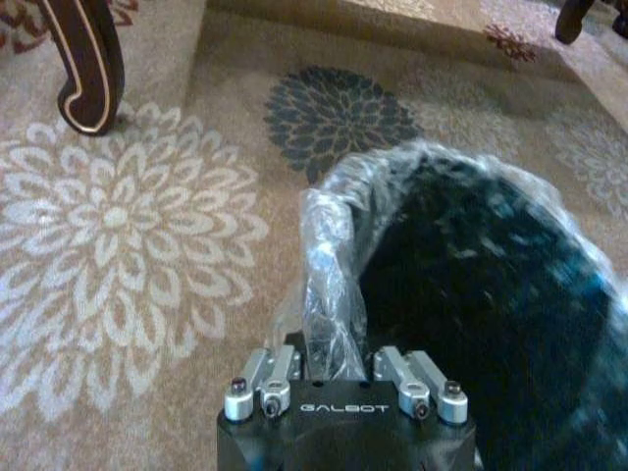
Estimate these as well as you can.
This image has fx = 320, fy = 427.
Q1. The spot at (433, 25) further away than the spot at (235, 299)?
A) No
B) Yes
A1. B

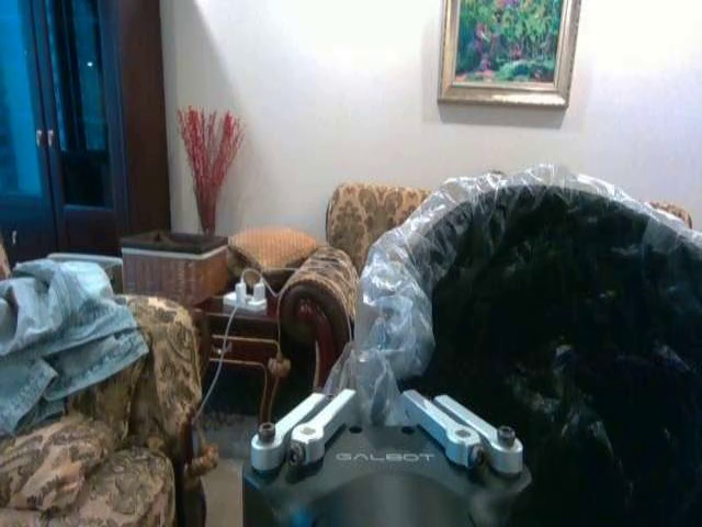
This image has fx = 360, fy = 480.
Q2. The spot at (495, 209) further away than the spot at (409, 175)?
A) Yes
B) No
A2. B

